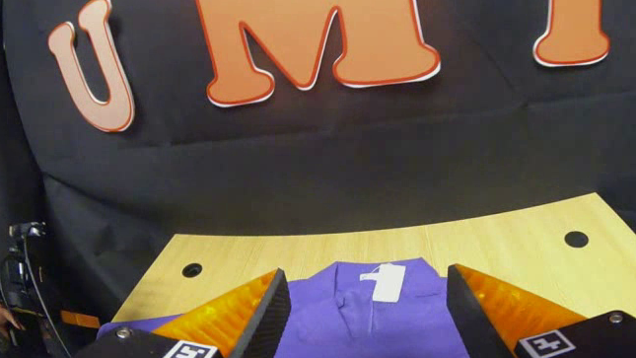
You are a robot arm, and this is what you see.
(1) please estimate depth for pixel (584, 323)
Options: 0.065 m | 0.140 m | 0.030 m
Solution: 0.065 m
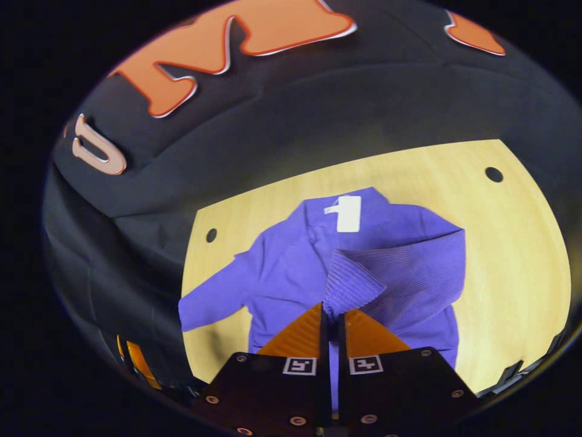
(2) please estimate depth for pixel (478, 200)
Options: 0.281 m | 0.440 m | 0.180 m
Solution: 0.281 m
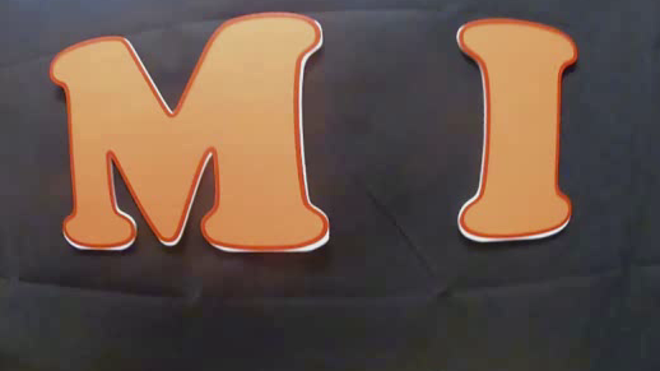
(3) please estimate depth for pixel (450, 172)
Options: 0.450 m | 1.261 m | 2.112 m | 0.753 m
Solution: 0.450 m
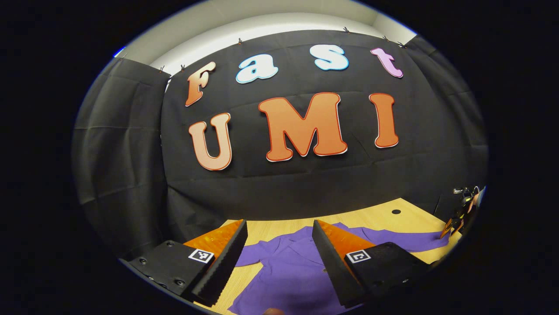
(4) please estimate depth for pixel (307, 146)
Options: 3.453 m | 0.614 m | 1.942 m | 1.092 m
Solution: 0.614 m
